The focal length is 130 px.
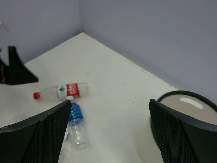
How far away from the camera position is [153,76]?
27.00 inches

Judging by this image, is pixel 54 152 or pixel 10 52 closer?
pixel 54 152

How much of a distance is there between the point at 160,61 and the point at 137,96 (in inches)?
8.82

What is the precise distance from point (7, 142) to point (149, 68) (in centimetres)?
71.3

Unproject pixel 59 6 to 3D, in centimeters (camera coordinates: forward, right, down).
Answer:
(71.3, -27.8, -41.6)

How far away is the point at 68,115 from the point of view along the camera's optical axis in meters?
0.138

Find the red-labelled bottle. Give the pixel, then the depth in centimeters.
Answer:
[64,91], 54.6 centimeters

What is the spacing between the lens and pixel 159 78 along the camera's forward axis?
2.234 ft

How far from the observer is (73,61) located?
0.708m

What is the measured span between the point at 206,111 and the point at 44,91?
1.976ft

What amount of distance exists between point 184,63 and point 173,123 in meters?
0.591

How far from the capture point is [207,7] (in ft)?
1.399

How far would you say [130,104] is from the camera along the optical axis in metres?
0.588

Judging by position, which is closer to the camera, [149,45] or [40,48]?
[149,45]

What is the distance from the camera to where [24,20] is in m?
0.620

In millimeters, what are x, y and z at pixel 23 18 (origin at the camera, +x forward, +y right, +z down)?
(613, -407, -304)

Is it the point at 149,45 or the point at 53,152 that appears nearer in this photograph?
the point at 53,152

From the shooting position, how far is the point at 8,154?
61 mm

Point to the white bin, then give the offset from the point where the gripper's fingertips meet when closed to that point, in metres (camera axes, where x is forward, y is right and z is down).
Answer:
(190, 101), offset (0.221, 0.222, 0.034)

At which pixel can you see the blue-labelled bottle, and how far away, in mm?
(75, 125), 518 mm
